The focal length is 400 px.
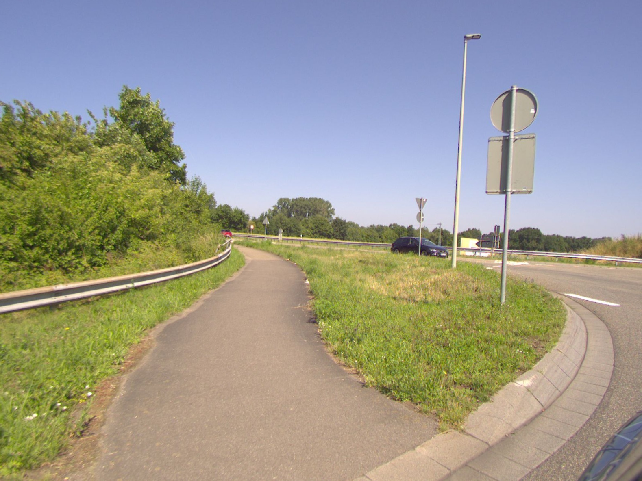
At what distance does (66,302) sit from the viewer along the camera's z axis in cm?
724

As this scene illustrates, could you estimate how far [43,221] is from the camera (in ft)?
28.8

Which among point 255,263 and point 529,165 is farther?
point 255,263

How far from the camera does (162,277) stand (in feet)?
32.5

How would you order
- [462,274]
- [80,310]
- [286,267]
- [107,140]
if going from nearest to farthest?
[80,310] < [462,274] < [286,267] < [107,140]

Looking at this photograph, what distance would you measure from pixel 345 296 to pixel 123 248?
719 centimetres

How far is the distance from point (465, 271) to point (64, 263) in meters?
11.1

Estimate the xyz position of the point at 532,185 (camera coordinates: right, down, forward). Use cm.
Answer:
(390, -98, 762)

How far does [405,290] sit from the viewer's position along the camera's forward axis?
1177 cm

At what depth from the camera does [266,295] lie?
9259mm

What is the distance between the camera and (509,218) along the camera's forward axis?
280 inches

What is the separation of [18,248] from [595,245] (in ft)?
159

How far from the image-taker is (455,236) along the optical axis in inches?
569

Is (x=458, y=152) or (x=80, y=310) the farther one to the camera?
(x=458, y=152)

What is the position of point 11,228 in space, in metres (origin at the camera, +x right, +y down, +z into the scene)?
(-6.66, -0.24, 8.38)

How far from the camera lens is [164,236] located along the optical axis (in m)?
14.1

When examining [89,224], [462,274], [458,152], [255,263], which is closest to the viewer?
[89,224]

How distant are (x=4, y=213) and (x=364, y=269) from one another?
39.6ft

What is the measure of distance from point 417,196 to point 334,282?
13.2m

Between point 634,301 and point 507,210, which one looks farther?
point 634,301

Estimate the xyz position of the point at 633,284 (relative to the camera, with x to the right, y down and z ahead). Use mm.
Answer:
(9507, 1306, 12784)

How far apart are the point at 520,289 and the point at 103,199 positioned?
11.4 meters

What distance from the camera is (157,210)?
14.6 meters
